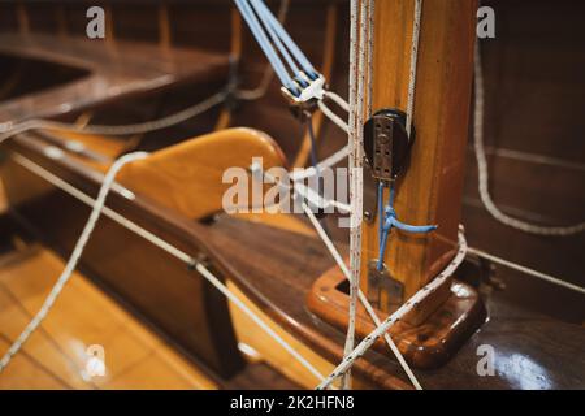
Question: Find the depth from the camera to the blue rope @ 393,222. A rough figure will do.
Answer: Approximately 88 cm.

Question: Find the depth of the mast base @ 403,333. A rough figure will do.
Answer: Approximately 93 cm.

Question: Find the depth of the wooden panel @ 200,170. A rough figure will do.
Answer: Approximately 117 cm.

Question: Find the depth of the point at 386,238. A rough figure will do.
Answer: Approximately 90 cm.

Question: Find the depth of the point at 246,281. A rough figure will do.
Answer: Approximately 109 cm.

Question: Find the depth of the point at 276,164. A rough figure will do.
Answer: Approximately 106 cm.

